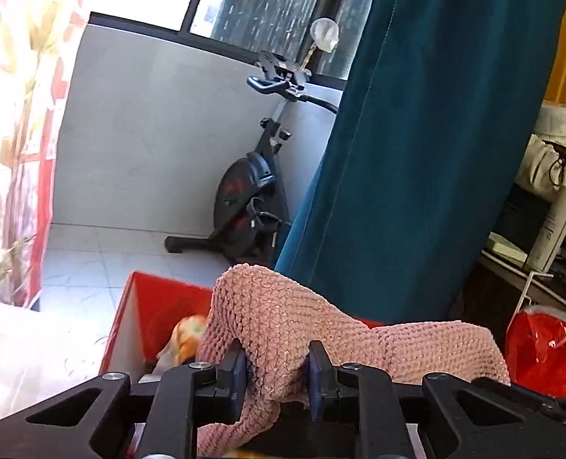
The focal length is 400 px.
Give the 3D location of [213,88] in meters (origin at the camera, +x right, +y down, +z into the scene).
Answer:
(-0.348, -0.720, 1.903)

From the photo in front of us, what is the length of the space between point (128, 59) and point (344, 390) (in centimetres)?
192.0

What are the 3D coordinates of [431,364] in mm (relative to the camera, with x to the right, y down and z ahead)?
(68, 61, 165)

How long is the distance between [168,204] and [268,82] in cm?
88.8

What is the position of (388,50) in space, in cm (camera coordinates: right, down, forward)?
(13.0, -22.3, 44.2)

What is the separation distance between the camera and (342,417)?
94mm

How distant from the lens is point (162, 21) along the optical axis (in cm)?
171.9

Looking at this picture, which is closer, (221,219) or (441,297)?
(441,297)

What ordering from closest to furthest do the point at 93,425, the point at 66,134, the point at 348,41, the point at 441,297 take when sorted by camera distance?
the point at 93,425
the point at 441,297
the point at 66,134
the point at 348,41

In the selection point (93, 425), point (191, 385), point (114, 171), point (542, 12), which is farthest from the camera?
point (114, 171)

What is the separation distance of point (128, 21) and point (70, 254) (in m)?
1.128

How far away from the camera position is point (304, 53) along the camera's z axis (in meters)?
2.124

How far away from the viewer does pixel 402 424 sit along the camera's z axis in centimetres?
7.0

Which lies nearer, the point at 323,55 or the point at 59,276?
the point at 59,276

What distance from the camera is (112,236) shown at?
1.853 m

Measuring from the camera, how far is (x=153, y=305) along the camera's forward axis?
15.76 inches

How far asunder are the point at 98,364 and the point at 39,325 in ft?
0.342

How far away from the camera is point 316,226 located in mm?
518

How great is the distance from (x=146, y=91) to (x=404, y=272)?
163.9 centimetres

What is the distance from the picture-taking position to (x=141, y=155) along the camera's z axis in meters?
1.869

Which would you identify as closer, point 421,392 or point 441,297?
point 421,392

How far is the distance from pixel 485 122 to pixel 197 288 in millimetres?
417

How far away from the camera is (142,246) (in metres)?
1.861
